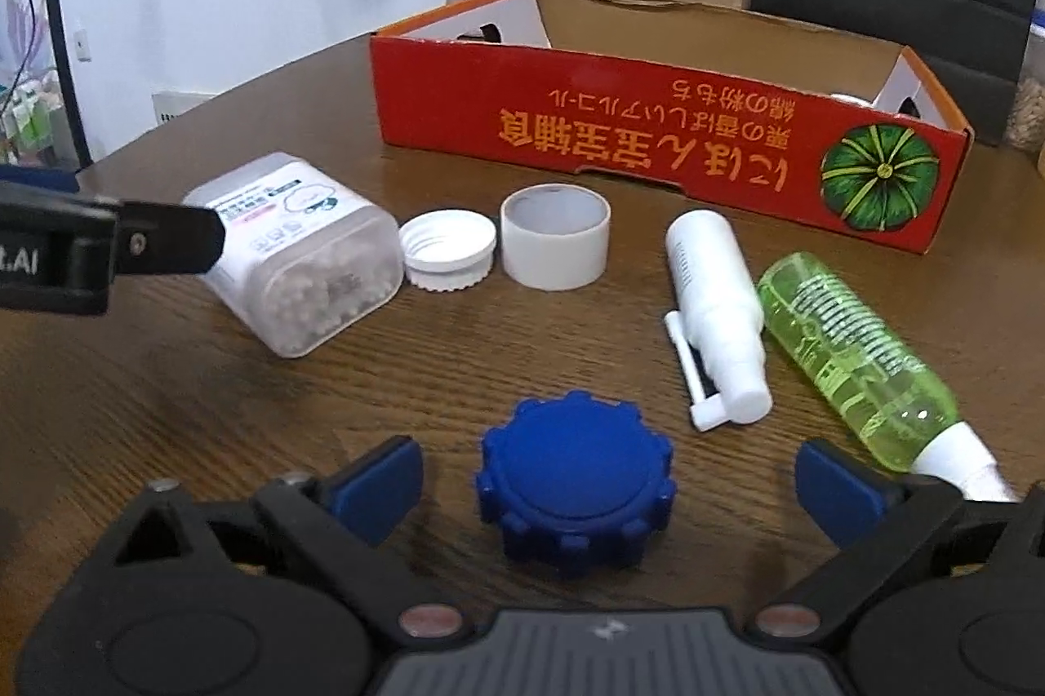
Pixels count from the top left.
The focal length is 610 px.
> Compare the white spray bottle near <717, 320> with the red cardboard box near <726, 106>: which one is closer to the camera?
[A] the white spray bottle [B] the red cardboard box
A
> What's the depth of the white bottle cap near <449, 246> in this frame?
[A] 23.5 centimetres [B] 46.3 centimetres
A
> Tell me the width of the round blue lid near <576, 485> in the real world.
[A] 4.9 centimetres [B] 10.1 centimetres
A
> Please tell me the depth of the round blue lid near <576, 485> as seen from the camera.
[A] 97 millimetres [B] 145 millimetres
B
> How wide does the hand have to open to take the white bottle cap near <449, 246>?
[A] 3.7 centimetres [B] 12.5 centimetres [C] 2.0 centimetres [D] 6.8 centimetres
A
